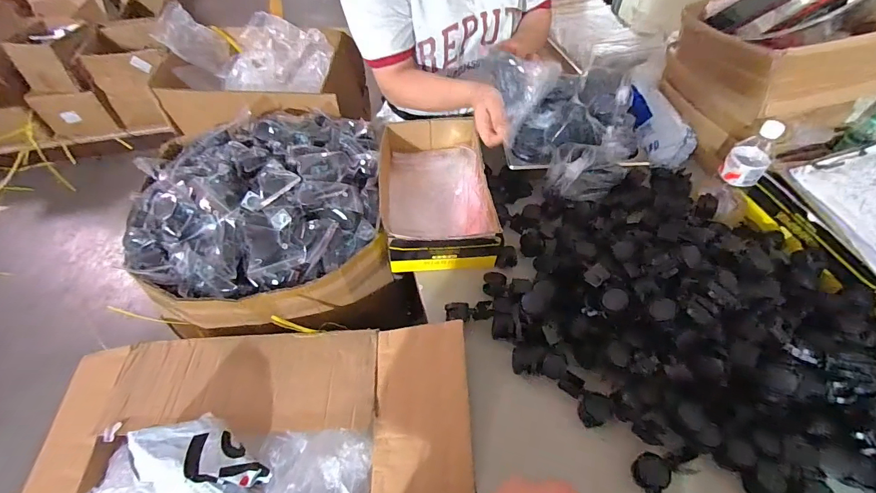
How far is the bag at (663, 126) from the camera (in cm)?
97.0
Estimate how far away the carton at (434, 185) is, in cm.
84.7
